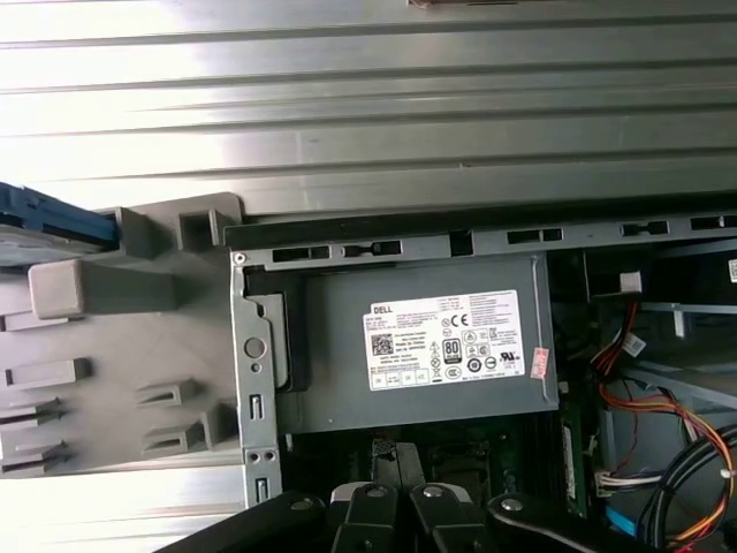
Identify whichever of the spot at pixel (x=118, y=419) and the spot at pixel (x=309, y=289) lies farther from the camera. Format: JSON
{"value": "spot at pixel (x=118, y=419)"}

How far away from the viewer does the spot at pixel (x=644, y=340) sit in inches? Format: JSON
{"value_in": 14.5}

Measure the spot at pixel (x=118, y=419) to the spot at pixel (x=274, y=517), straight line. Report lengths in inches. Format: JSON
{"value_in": 13.1}

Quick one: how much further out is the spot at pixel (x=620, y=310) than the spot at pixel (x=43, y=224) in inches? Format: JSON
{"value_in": 3.5}

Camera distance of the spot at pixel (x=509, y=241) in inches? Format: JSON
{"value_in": 8.6}

